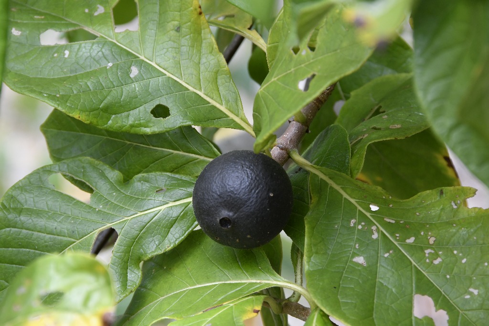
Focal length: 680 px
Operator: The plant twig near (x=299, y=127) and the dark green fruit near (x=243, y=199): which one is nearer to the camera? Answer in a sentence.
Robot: It looks like the dark green fruit is nearer.
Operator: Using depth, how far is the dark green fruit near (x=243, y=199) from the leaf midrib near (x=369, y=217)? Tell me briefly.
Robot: Approximately 86 mm.
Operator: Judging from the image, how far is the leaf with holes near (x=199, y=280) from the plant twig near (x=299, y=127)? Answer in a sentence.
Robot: That's roughly 124 mm.
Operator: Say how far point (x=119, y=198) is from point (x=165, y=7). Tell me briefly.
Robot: Estimated: 132 mm.
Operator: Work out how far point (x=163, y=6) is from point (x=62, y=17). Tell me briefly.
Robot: Roughly 70 mm in a straight line.
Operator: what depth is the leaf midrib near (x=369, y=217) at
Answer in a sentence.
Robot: It's roughly 426 mm from the lens.
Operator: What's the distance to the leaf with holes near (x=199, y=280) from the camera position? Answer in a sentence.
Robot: I'd say 450 mm.
